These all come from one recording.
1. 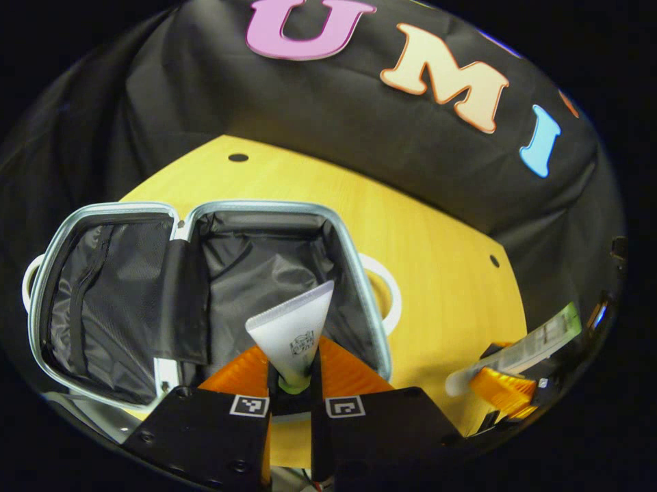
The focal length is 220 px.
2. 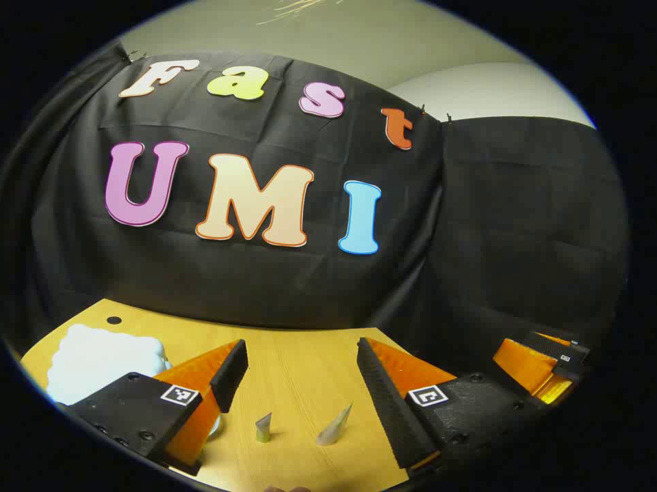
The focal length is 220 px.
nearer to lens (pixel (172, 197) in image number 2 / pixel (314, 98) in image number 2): pixel (172, 197) in image number 2
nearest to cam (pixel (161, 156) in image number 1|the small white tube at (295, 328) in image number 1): the small white tube at (295, 328) in image number 1
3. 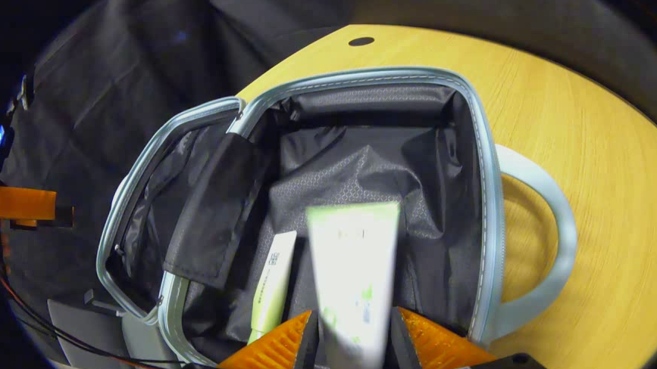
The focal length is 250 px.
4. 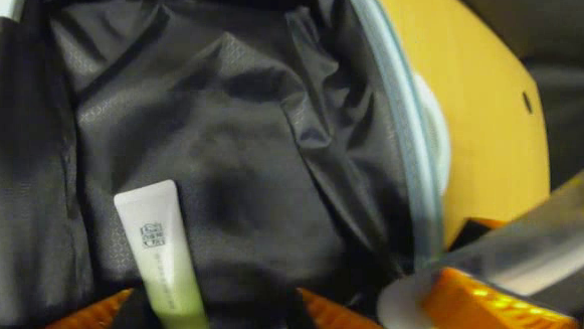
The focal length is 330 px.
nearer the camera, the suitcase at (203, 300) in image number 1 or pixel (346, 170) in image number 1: the suitcase at (203, 300) in image number 1
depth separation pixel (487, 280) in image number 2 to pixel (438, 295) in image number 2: 15 cm
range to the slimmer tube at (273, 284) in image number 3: 18 cm
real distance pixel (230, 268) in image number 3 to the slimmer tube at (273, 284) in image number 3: 5 cm
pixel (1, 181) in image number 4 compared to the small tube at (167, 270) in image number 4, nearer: pixel (1, 181) in image number 4
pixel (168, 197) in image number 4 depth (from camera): 16 cm
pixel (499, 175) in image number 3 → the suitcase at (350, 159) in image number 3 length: 14 cm
